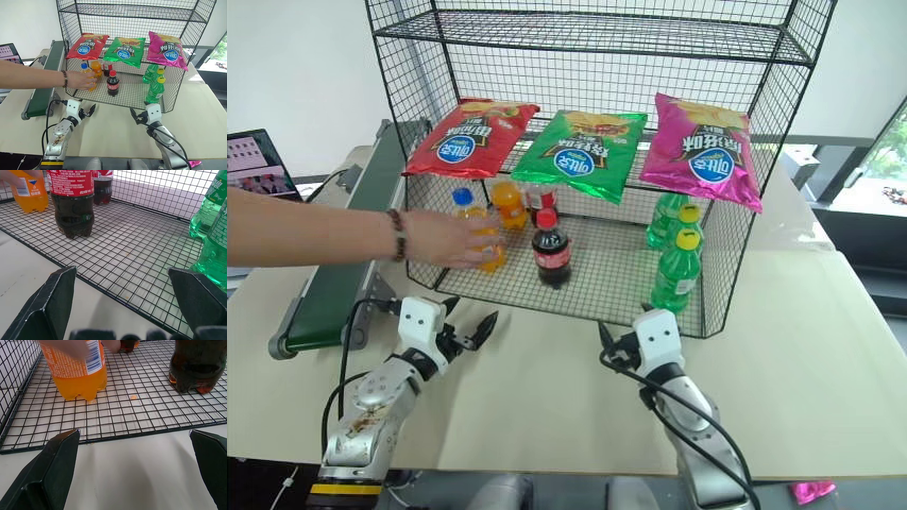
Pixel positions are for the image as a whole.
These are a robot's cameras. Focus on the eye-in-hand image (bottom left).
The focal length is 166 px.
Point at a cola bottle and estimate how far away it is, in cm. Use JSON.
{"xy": [205, 358], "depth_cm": 17.0}
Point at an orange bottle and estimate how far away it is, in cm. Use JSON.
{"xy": [76, 368], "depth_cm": 16.6}
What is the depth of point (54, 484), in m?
0.066
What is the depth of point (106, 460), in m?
0.138
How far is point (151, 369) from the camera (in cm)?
26.4
